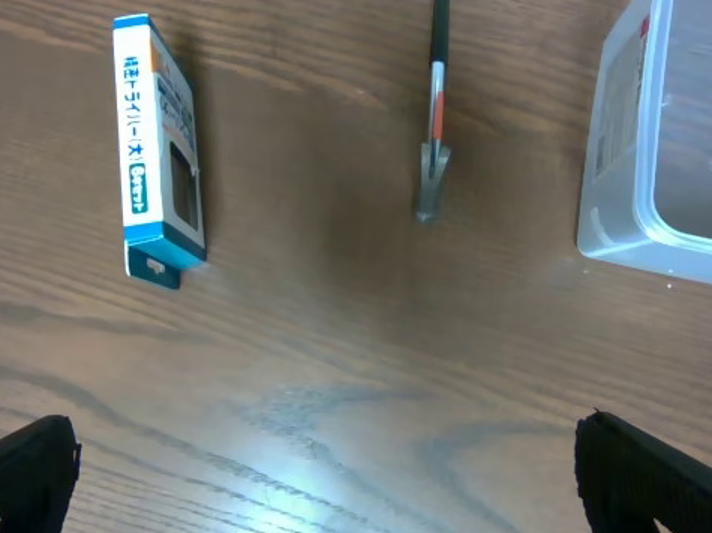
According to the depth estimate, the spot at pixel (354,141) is 334 millimeters from the camera.
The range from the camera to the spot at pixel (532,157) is 333 millimeters.
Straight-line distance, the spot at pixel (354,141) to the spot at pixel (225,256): 117 millimeters.
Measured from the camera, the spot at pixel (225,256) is 320 millimeters away.
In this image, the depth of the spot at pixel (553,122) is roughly 338 millimeters.
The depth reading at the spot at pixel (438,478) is 297 millimeters.
